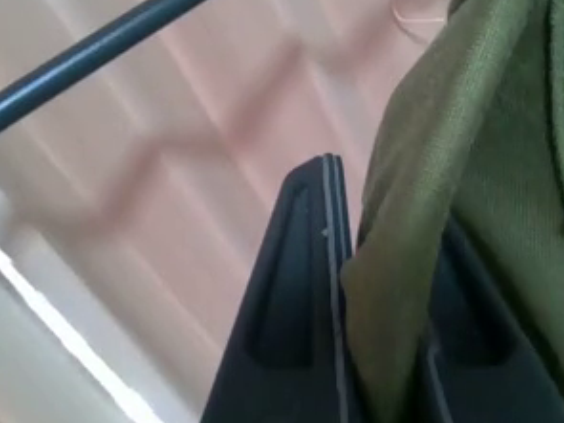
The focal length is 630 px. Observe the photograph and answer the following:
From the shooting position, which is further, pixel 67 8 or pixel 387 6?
pixel 387 6

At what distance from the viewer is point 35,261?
1.904 ft

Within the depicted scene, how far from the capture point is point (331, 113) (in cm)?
74.1

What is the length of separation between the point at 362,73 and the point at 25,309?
17.91 inches

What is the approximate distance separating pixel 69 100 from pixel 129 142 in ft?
0.229

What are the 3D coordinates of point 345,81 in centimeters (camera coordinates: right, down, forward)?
(7.6, -15.7, 74.4)

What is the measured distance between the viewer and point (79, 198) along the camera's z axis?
656mm

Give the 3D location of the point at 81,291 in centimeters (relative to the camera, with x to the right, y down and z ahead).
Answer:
(-19.1, 7.6, 60.2)

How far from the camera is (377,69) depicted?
30.04 inches

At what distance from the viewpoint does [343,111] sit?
0.751 meters

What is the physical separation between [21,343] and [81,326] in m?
0.061

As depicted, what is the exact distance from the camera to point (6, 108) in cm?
39.7

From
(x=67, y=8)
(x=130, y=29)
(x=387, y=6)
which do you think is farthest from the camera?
(x=387, y=6)

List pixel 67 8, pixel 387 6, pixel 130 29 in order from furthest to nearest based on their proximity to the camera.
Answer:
pixel 387 6
pixel 67 8
pixel 130 29

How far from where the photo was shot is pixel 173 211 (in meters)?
0.681

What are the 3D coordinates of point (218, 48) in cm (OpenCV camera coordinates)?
(-6.7, -17.3, 66.2)

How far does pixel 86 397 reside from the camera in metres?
0.672

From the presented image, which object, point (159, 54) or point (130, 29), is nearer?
point (130, 29)

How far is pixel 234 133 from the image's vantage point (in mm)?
709

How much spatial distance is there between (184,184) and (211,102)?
9.5 centimetres

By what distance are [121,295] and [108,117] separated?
19.2 cm

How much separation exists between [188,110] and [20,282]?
0.238 m
